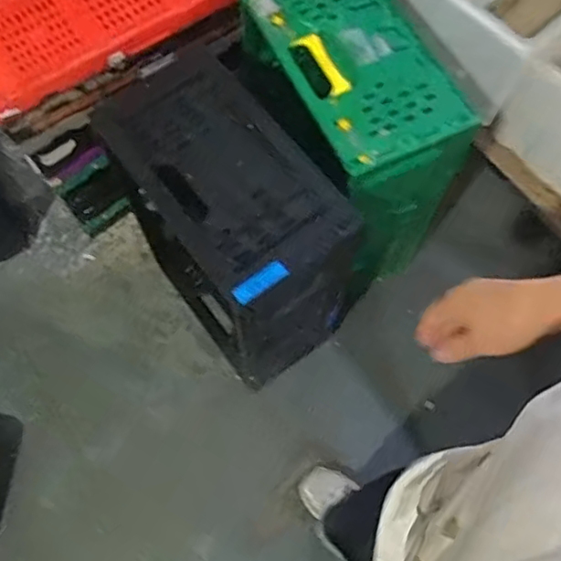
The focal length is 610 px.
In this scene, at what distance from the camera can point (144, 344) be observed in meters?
1.375

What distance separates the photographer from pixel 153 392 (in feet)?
4.099

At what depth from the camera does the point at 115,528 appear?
3.939 feet

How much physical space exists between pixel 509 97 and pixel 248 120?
0.590m

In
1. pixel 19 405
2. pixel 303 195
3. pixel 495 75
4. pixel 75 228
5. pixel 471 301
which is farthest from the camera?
pixel 75 228

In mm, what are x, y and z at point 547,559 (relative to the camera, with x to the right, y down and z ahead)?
(98, 103, 234)

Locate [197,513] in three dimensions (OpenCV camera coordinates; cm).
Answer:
(-16.7, 46.6, 121.7)

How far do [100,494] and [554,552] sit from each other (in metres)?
1.129

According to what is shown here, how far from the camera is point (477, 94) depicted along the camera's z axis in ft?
4.183

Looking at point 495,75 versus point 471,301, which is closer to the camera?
point 471,301

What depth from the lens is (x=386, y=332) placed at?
142.0cm

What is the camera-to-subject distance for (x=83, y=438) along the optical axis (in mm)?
1221

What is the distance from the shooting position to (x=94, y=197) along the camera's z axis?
1.336m

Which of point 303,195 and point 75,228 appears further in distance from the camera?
point 75,228

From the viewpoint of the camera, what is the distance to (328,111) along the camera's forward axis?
2.954ft

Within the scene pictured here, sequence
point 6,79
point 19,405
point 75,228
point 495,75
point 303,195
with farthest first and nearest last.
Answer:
1. point 75,228
2. point 19,405
3. point 495,75
4. point 6,79
5. point 303,195

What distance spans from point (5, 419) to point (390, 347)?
2.860 ft

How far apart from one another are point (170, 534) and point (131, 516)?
8.6cm

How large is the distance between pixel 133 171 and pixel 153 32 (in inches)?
12.51

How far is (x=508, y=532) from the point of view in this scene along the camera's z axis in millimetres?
263

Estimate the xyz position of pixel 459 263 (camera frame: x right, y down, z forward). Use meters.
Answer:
(0.411, -0.041, 1.432)

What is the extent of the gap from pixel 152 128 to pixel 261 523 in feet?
2.617
